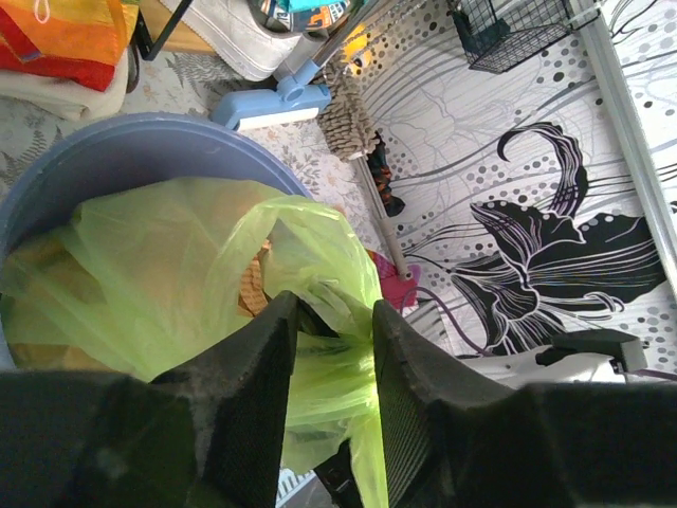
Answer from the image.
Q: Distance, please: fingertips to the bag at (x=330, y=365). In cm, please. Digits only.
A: 2.2
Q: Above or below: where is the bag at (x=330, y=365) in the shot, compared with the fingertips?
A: below
